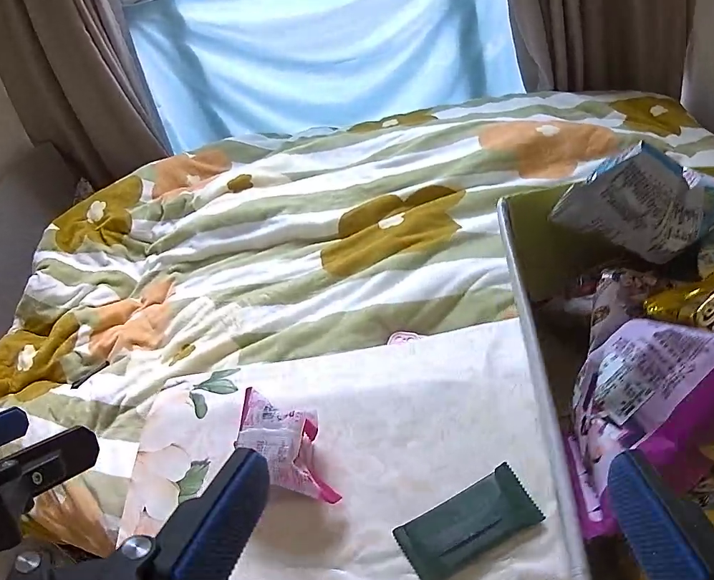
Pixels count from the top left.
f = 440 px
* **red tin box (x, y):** not found
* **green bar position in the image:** (468,526)
